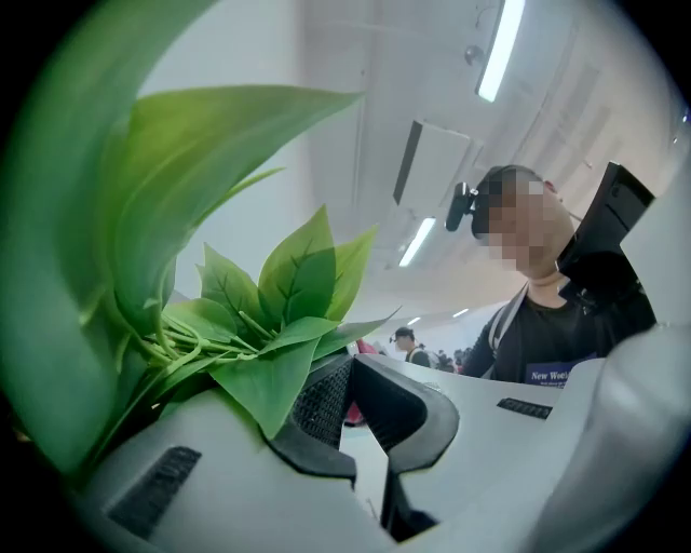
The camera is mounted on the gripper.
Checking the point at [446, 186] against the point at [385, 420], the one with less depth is the point at [385, 420].
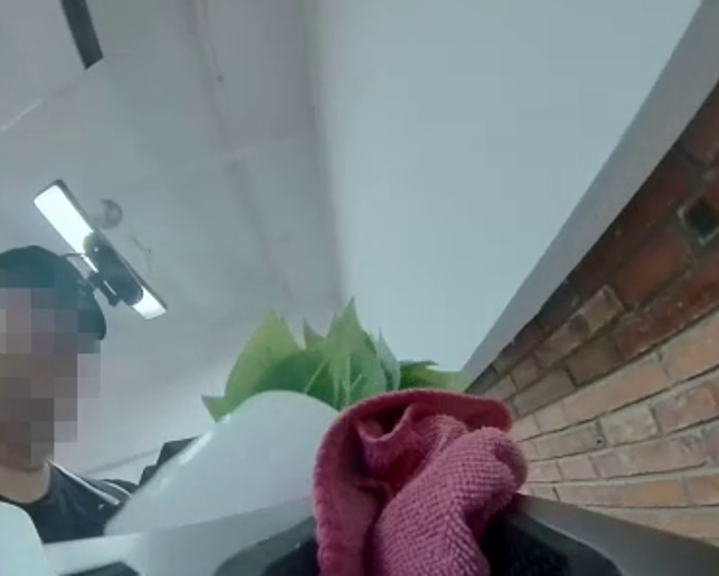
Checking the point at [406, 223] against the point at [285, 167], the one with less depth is the point at [406, 223].
